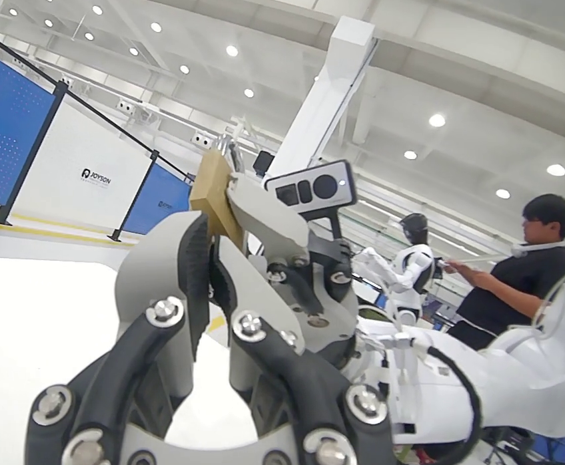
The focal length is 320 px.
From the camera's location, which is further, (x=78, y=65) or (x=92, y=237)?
(x=78, y=65)

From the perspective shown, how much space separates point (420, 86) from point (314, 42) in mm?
2150

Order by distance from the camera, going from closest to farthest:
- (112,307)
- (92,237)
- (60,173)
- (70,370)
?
(70,370)
(112,307)
(60,173)
(92,237)

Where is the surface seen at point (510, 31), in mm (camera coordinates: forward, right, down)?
(5539, 3597, -3181)

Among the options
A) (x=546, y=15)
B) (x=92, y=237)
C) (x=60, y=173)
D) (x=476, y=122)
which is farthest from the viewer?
(x=476, y=122)

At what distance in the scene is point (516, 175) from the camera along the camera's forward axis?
7134 mm

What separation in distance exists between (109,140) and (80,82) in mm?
6082

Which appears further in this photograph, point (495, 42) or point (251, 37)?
point (251, 37)

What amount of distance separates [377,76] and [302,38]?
64.53 inches

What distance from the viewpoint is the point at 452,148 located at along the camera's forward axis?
726.5 cm

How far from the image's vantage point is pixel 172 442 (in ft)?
1.062

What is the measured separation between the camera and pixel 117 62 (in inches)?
282.66

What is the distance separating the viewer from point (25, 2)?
6816mm

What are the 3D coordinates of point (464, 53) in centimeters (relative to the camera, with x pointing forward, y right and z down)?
(556.6, 287.6, -285.0)

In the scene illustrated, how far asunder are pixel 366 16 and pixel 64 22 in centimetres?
707.5

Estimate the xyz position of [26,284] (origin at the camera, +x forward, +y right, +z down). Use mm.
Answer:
(429, -400, 81)

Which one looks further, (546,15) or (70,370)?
(546,15)

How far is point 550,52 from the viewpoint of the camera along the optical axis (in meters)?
5.439

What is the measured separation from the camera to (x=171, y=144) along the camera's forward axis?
702.6cm

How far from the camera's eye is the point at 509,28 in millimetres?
5589

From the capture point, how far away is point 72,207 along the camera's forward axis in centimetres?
259.4

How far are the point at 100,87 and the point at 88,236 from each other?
587.7 centimetres

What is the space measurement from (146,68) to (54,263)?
8.309m
